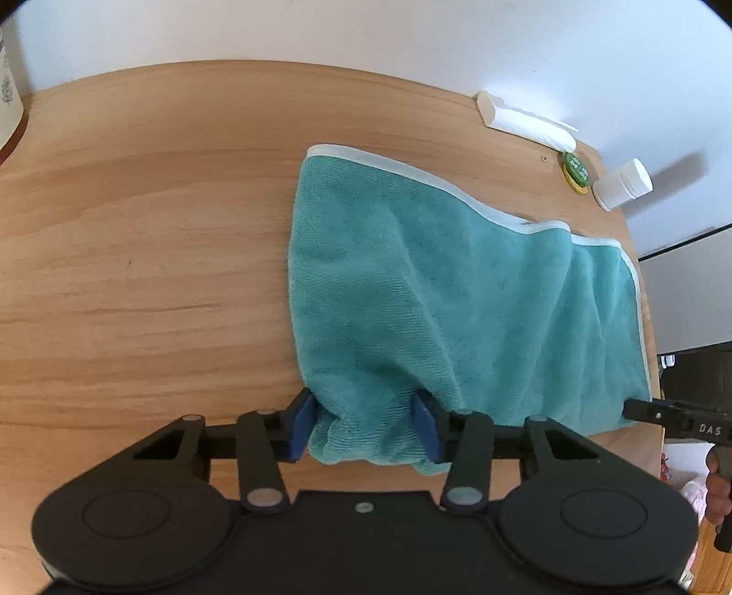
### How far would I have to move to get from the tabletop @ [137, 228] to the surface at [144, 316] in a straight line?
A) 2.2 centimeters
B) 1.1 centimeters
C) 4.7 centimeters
C) 4.7 centimeters

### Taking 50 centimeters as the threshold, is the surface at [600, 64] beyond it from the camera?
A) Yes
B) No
B) No

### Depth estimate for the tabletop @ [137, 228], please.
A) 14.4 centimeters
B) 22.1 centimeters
A) 14.4 centimeters

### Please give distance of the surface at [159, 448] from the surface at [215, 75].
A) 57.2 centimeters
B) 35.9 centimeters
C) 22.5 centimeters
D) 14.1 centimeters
C) 22.5 centimeters

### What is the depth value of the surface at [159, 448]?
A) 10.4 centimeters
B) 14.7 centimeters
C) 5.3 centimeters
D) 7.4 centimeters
D) 7.4 centimeters

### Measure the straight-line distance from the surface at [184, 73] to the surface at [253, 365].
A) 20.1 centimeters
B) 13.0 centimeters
A) 20.1 centimeters

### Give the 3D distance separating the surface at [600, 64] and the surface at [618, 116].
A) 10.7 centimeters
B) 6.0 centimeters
A) 10.7 centimeters

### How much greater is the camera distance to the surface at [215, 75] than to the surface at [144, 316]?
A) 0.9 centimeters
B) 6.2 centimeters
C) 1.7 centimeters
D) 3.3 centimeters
D) 3.3 centimeters

